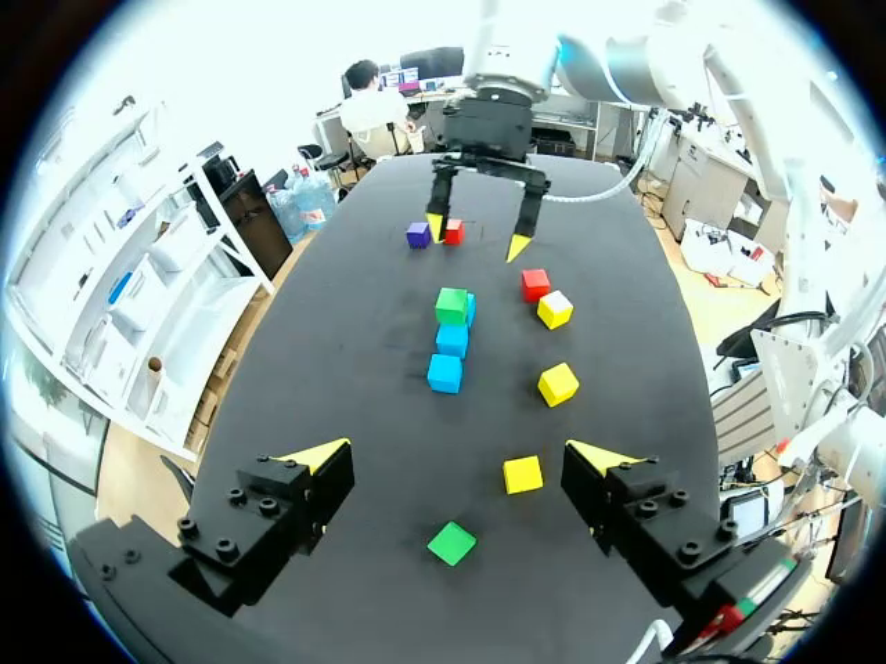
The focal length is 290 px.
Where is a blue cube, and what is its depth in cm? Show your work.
Position in the image: (445, 372)
Opposite edges: (442, 392), (447, 356)
Apparent span = √((447 - 442)² + (392 - 356)²) = 36 px
Actual span ≈ 3.9 cm
Depth = focal length · actual span / apparent span = 290 · 3.9 / 36 = 31.4 cm
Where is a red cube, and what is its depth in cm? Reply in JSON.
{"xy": [536, 287], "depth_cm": 35.7}
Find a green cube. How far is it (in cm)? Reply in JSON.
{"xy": [453, 540], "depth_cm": 20.9}
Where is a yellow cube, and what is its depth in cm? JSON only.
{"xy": [558, 383], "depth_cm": 28.0}
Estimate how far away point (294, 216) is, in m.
1.772
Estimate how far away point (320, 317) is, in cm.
40.2
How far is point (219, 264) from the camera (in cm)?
150.6
